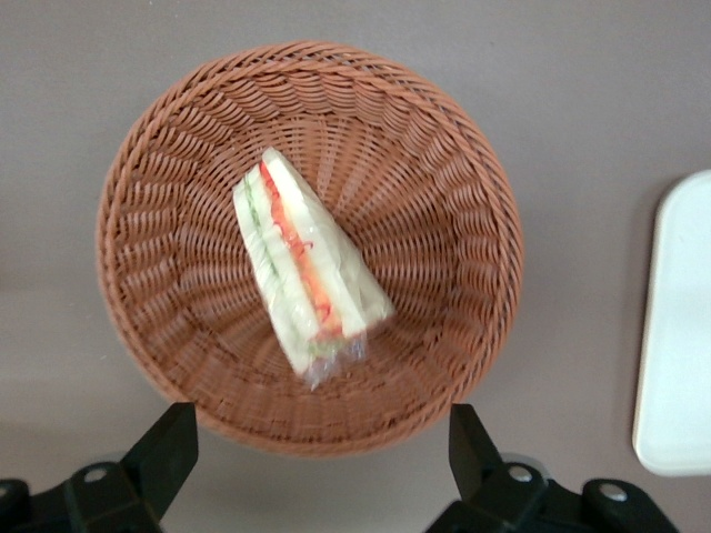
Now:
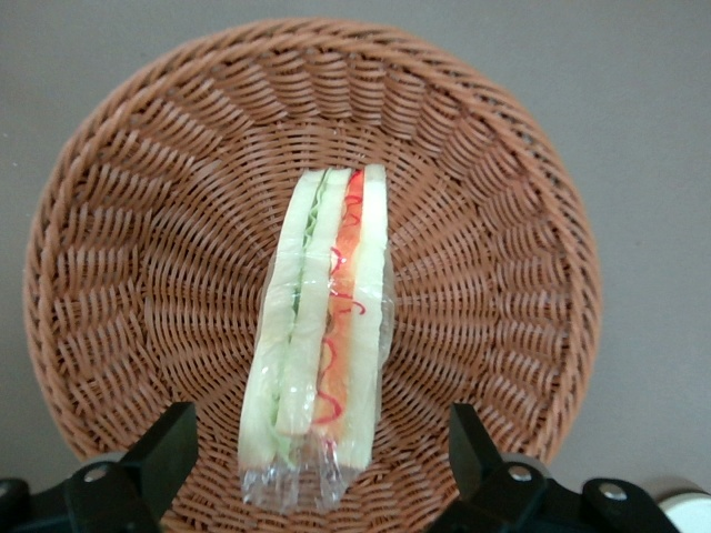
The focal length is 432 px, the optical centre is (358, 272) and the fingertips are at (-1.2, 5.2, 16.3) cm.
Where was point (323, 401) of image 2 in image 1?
[319, 310]
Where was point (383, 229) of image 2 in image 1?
[295, 186]
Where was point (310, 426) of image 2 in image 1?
[319, 327]
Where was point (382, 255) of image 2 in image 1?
[304, 204]
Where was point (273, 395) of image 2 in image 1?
[291, 327]
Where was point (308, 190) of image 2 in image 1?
[241, 198]
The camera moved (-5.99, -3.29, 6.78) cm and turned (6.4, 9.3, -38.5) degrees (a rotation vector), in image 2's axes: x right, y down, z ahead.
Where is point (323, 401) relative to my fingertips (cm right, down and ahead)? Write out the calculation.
Same point in image 1: (319, 310)
Lens distortion: small
Corrected for the turn = (319, 310) rotated by (-6.4, -9.3, 38.5) degrees = (219, 300)
Shift in x = 219 − 323 = -104 px
Pixels from centre = 219 − 358 = -139 px
Depth = (focal length × move right − pixels from centre × move ahead) ÷ shift = (432 × (-5.99) − (-139) × 6.78) ÷ (-104) = (-2587.68 − (-942.42)) ÷ (-104) = -1645.26 ÷ (-104) = 15.8 cm
Right of the camera = (x − centre x) × depth ÷ focal length = (323 − 358) × 15.8 ÷ 432 = -1.3 cm
Down from the camera = (y − centre y) × depth ÷ focal length = (401 − 272) × 15.8 ÷ 432 = 4.7 cm
From the fingertips = (right, down, depth) − fingertips = (-1.3, 4.7, 15.8) − (-1.2, 5.2, 16.3) = (-0.1, -0.5, -0.5) cm
Between the fingers? yes
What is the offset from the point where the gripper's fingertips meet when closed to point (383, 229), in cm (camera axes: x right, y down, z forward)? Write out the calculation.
Same point in image 1: (295, 186)
Lens distortion: small
Corrected for the turn = (295, 186) rotated by (-6.4, -9.3, 38.5) degrees = (281, 187)
Shift in x = 281 − 383 = -102 px
Pixels from centre = 281 − 358 = -77 px
Depth = (focal length × move right − pixels from centre × move ahead) ÷ shift = (432 × (-5.99) − (-77) × 6.78) ÷ (-102) = (-2587.68 − (-522.06)) ÷ (-102) = -2065.62 ÷ (-102) = 20.3 cm
Right of the camera = (x − centre x) × depth ÷ focal length = (383 − 358) × 20.3 ÷ 432 = 1.2 cm
Down from the camera = (y − centre y) × depth ÷ focal length = (229 − 272) × 20.3 ÷ 432 = -2.0 cm
From the fingertips = (right, down, depth) − fingertips = (1.2, -2.0, 20.3) − (-1.2, 5.2, 16.3) = (2.4, -7.2, 4.0) cm
Between the fingers? no
